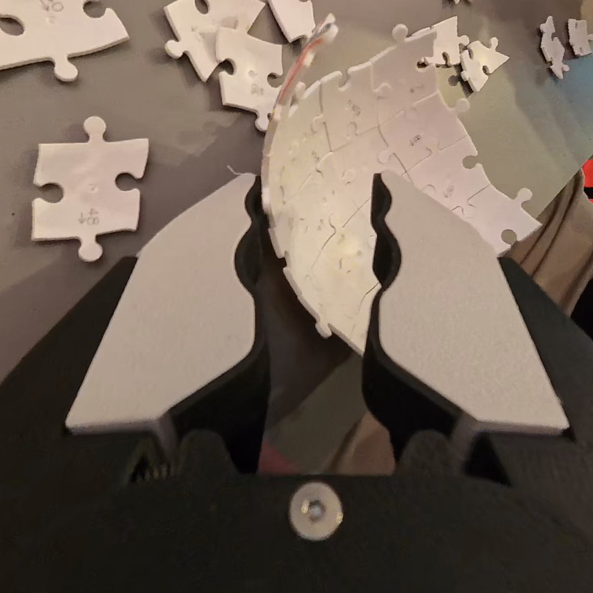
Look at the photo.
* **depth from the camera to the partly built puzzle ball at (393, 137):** 15.9 cm
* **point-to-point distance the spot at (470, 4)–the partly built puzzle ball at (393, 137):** 13.0 cm
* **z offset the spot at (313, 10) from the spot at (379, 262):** 5.5 cm
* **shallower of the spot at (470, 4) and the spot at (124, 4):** The spot at (124, 4)
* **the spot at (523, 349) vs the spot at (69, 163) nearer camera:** The spot at (523, 349)
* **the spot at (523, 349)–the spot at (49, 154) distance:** 12.2 cm
